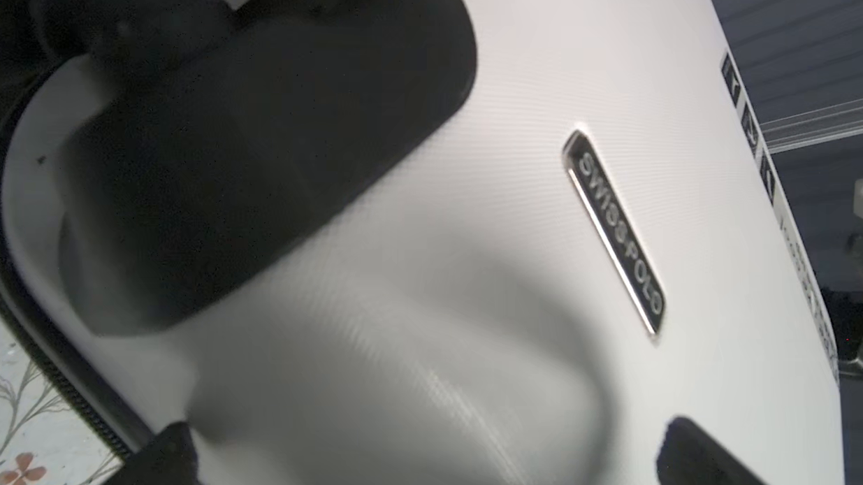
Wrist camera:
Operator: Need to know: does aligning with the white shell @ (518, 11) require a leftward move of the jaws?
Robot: Nope.
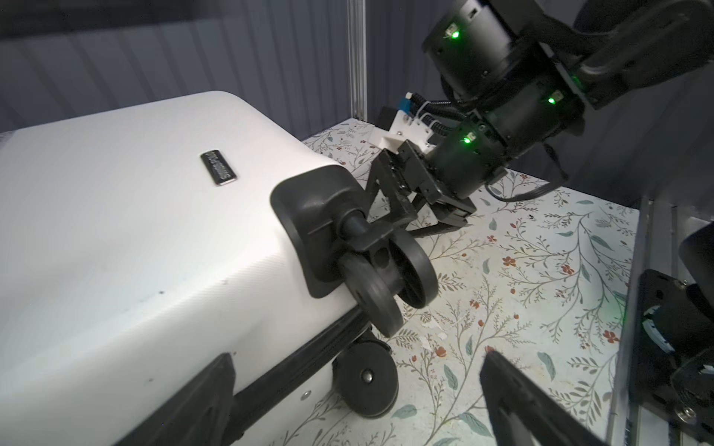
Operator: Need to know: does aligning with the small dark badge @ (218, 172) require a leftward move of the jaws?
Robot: Yep.
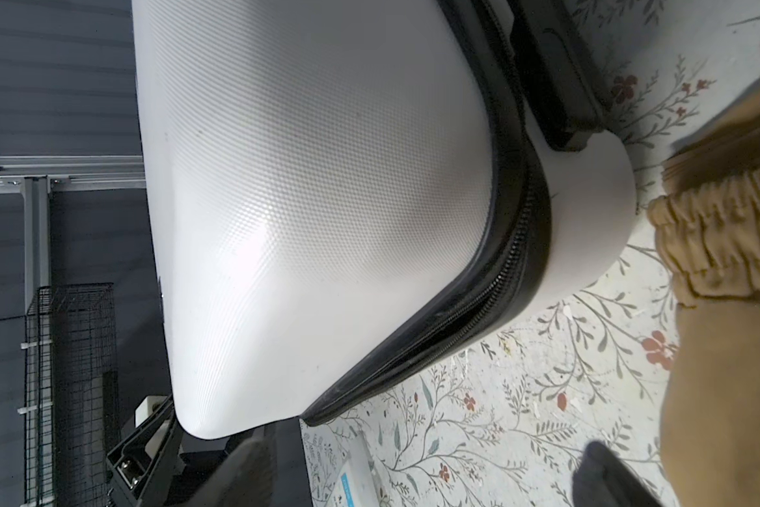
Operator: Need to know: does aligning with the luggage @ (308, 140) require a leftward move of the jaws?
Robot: Yep.
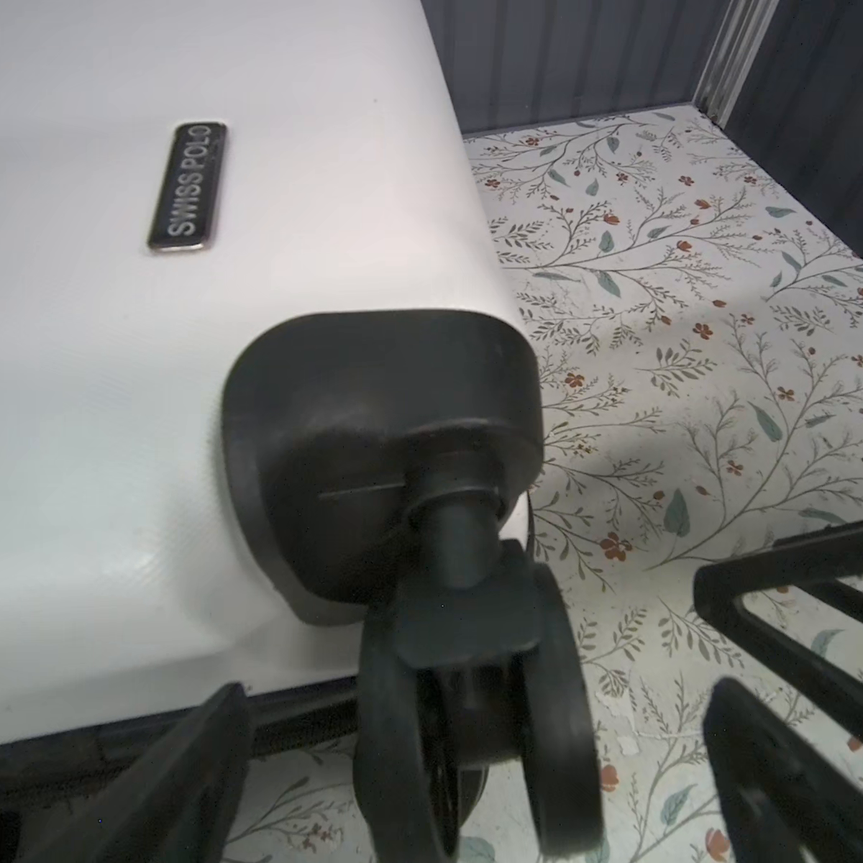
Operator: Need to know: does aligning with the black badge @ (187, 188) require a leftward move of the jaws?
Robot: Yep.
